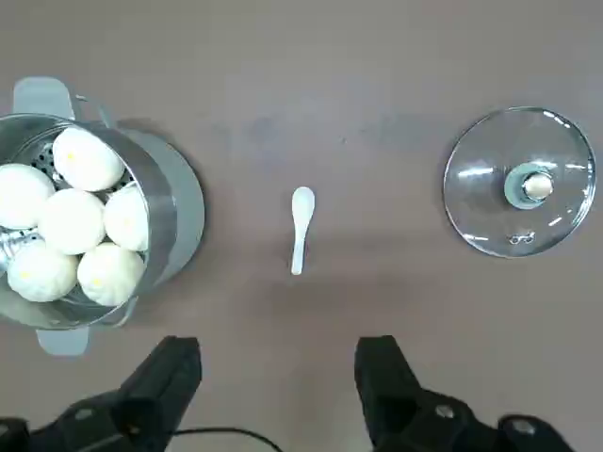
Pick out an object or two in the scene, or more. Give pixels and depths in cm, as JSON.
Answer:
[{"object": "spoon", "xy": [301, 220], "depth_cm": 58.5}]

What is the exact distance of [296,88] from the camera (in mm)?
561

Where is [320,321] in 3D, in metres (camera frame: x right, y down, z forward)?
(0.028, 0.156, 0.620)

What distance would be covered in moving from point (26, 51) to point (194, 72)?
26.2 cm

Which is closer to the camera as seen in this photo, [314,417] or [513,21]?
[513,21]

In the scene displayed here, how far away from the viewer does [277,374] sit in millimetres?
638

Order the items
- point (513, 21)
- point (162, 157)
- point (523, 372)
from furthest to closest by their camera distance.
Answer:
point (523, 372)
point (513, 21)
point (162, 157)

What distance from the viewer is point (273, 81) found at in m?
0.560

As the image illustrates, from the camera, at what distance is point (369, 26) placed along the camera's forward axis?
1.787 ft

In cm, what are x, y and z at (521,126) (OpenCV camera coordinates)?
(33.5, -16.0, 55.8)

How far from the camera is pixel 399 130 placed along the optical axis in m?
0.568

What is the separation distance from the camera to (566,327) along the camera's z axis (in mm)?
613

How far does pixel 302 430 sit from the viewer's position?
2.147 feet

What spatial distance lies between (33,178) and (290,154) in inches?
13.38

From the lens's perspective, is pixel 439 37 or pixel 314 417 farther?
pixel 314 417

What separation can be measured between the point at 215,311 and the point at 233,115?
1.067 feet

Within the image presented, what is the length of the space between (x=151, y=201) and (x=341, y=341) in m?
0.394

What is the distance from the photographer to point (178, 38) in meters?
0.553
